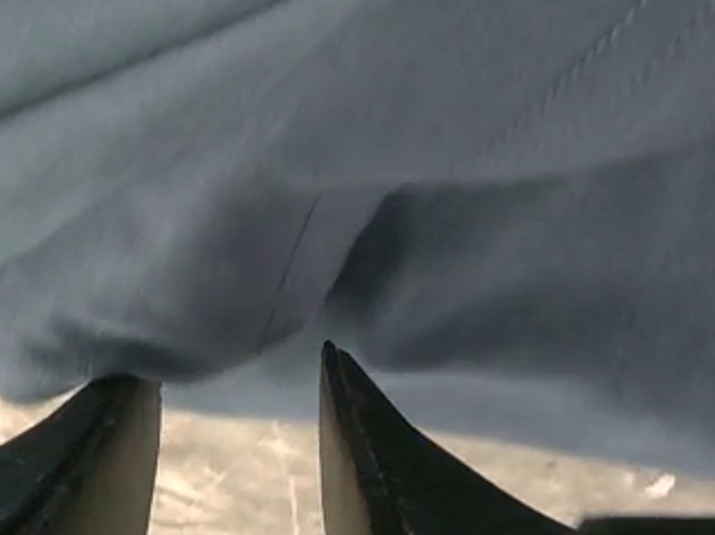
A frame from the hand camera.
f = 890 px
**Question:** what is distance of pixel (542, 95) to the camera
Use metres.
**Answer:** 0.125

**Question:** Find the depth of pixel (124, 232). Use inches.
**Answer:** 5.7

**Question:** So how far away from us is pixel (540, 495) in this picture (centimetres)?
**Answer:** 19.6

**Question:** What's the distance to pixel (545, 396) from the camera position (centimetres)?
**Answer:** 16.4

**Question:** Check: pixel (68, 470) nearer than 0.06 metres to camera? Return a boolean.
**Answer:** false

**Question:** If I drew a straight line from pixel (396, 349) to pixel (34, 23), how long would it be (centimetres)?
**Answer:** 8.5

